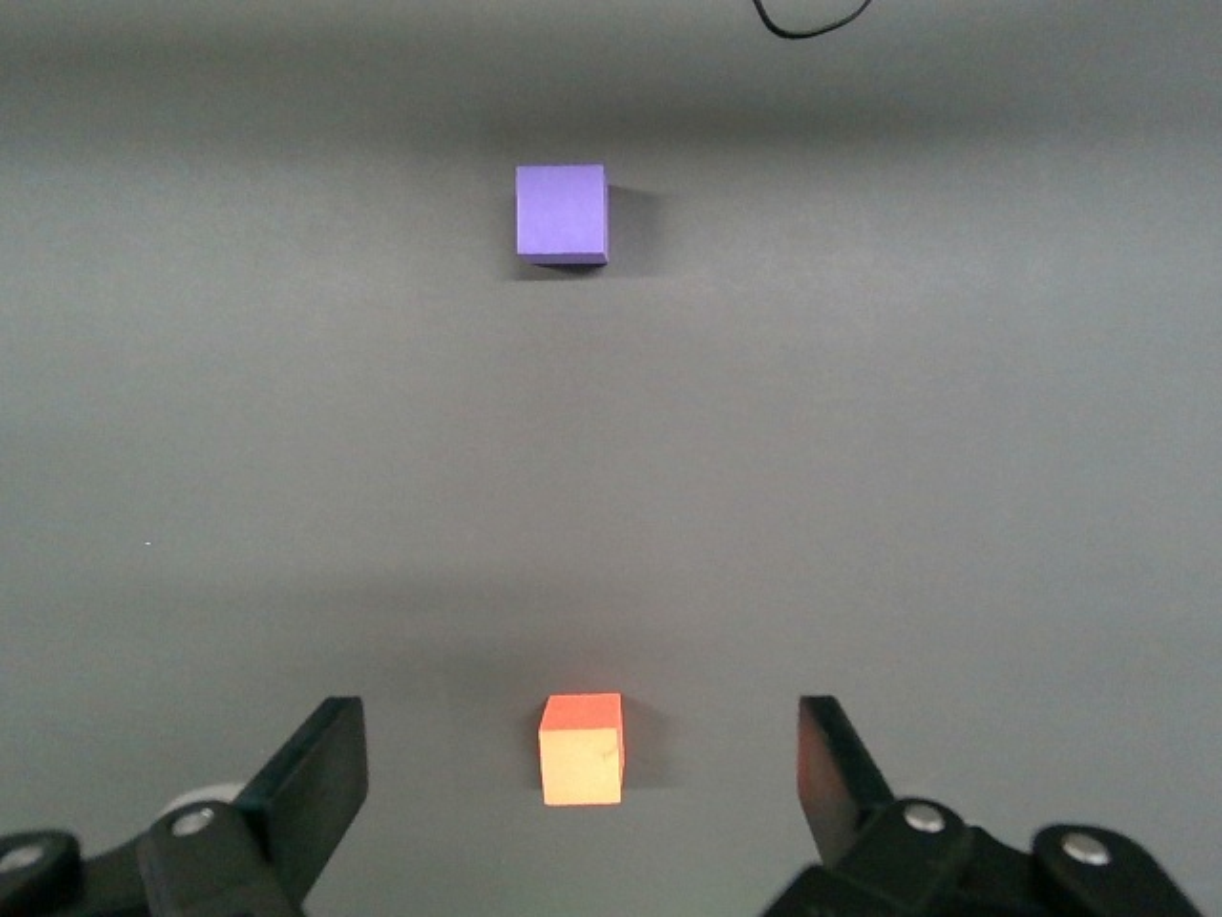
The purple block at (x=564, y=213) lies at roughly 20 inches from the camera.
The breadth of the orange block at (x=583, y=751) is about 3 inches.
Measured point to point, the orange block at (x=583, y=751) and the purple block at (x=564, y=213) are 16 inches apart.
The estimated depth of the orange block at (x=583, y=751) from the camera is 22 inches.
